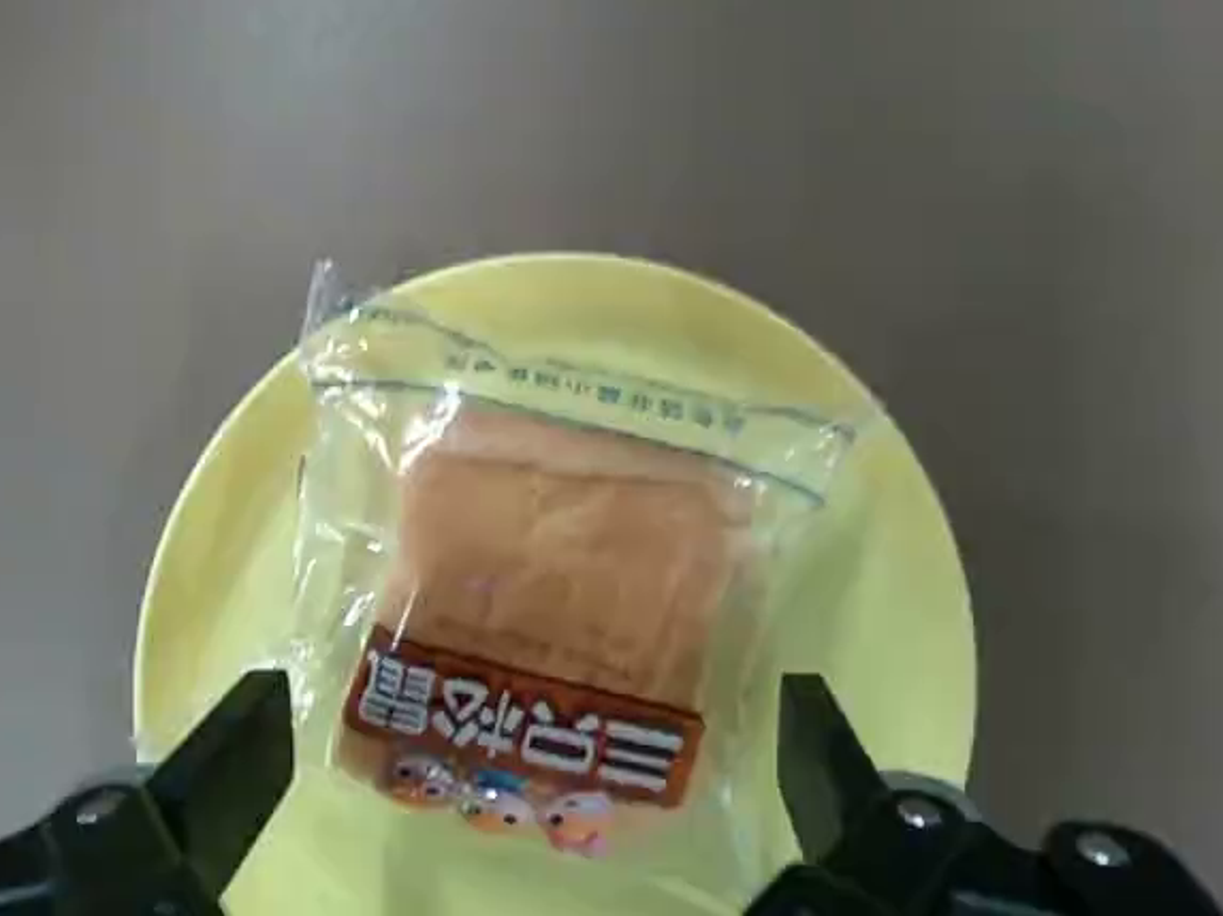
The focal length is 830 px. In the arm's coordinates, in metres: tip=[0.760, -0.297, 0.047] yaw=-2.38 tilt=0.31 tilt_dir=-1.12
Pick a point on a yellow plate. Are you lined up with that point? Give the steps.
Yellow plate: at (880, 532)
Spot straight below the gripper: (540, 684)
Gap right in the picture ≈ 0.082 m
Gap up in the picture ≈ 0.030 m
Picture right, in the arm's axes = (cos(yaw), sin(yaw)) = (cos(-2.38), sin(-2.38)) = (-0.724, -0.690)
Picture up, in the arm's axes = (-sin(yaw), cos(yaw)) = (0.690, -0.724)
Move = gap right * picture right + gap up * picture up = 0.082 * (-0.724, -0.690) + 0.030 * (0.690, -0.724) = (-0.039, -0.078) m
Goal = tip + move = (0.760, -0.297) + (-0.039, -0.078) = (0.721, -0.375) m
Distance to move = sqrt((-0.039)^2 + (-0.078)^2) = 0.087 m
Lined up (within 0.02 m)? 0.087 >= 0.02, so no
